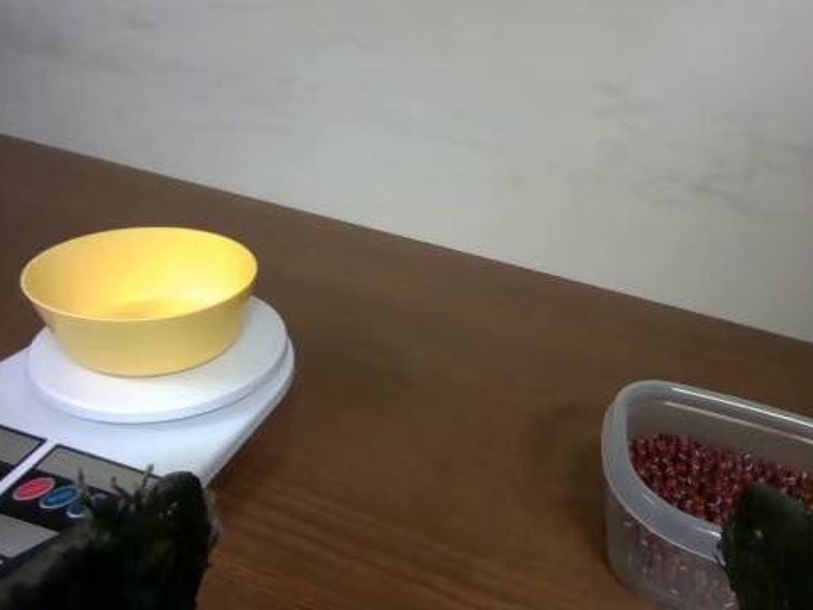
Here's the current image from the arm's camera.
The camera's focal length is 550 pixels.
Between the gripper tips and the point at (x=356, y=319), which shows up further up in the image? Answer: the point at (x=356, y=319)
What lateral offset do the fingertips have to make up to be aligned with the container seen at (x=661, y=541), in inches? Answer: 3.3 in to the right
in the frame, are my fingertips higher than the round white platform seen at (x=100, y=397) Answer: no
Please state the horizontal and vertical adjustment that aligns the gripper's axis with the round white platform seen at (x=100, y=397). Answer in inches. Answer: 7.9 in to the left, 3.8 in down
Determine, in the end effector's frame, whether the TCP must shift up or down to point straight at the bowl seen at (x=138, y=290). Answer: down
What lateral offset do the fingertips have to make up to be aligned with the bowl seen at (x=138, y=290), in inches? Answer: 8.9 in to the left
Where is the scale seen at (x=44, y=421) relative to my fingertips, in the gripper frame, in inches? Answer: 9.0 in to the left, 4.1 in down, 6.4 in forward
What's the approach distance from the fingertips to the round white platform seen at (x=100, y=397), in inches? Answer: 6.8 in
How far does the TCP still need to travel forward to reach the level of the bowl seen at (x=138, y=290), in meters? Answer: 0.262 m
